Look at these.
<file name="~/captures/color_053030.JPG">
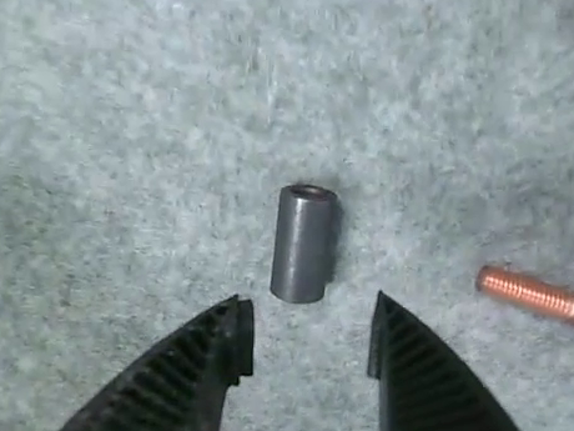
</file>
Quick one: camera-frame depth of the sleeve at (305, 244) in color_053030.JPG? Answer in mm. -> The depth is 172 mm.
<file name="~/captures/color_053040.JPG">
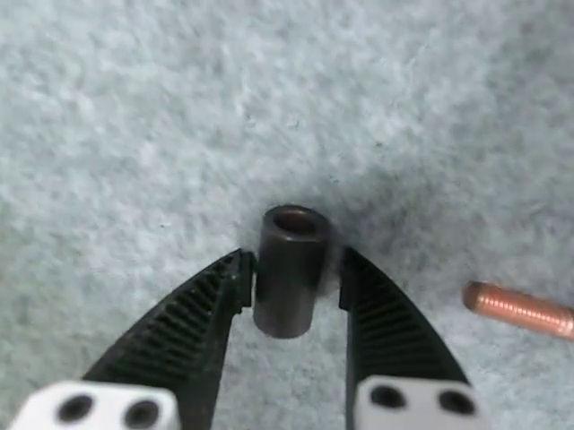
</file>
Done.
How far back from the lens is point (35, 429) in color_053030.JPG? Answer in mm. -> It's 215 mm away.
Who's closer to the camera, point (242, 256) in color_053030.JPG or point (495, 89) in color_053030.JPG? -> Point (495, 89) in color_053030.JPG, I think.
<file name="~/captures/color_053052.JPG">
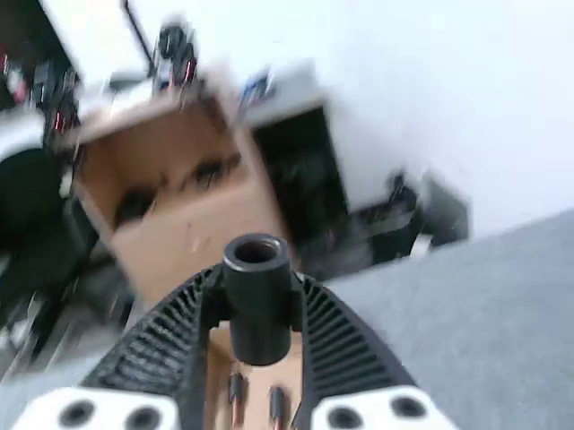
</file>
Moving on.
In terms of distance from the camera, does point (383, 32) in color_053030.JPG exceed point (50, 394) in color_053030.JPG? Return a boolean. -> False
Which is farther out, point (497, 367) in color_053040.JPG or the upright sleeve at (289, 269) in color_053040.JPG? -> point (497, 367) in color_053040.JPG
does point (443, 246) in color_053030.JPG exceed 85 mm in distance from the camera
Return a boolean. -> True
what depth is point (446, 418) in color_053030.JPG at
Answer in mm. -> Around 93 mm.
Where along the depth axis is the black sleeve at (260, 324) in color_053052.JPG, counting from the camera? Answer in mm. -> I'd estimate 122 mm.
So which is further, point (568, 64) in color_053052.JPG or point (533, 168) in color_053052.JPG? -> Point (533, 168) in color_053052.JPG.
